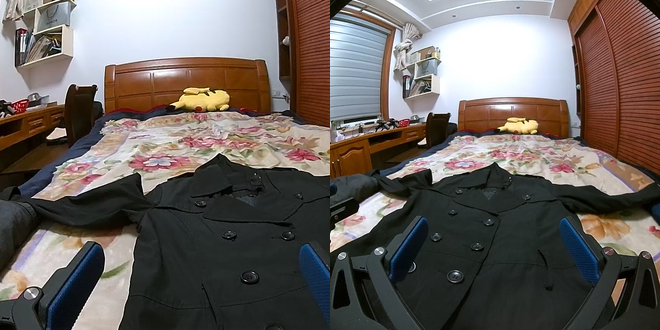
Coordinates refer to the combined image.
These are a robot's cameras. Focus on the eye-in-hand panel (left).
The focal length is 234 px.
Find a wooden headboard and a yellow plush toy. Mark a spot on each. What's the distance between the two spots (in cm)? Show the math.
Wooden headboard: at (188, 81), depth ≈ 174.3 cm
Yellow plush toy: at (203, 100), depth ≈ 161.7 cm
Difference in the image plane ≈ 24.2 cm
Depth difference = 174.3 − 161.7 = 12.6 cm
Straight-line distance = √(difference in the image plane² + depth difference²) = √(24.2² + 12.6²) = 27.3 cm
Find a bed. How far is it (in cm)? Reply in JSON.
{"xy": [146, 157], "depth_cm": 80.8}
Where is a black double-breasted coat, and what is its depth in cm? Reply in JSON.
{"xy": [229, 266], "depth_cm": 29.3}
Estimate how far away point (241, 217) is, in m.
0.400
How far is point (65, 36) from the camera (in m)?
1.410
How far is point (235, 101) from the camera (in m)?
1.813
